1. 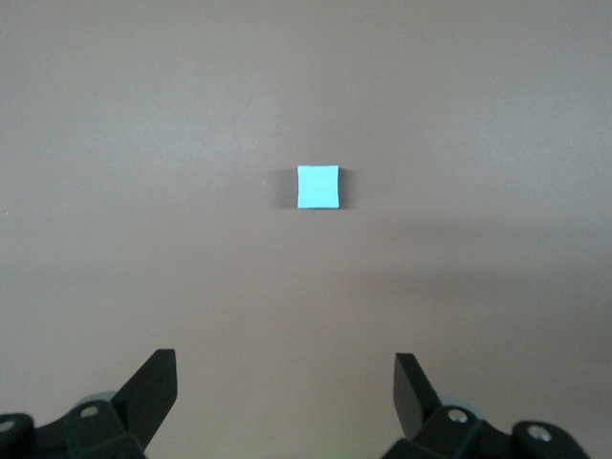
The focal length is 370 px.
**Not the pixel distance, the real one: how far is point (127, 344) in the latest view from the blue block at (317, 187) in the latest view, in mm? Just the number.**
429

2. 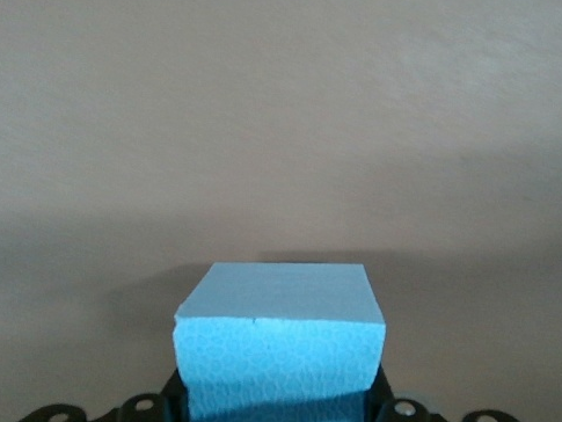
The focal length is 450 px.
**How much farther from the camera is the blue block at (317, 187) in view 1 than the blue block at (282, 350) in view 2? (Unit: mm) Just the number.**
405

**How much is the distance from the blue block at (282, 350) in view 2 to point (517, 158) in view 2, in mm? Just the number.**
144

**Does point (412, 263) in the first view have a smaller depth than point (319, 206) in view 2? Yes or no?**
No

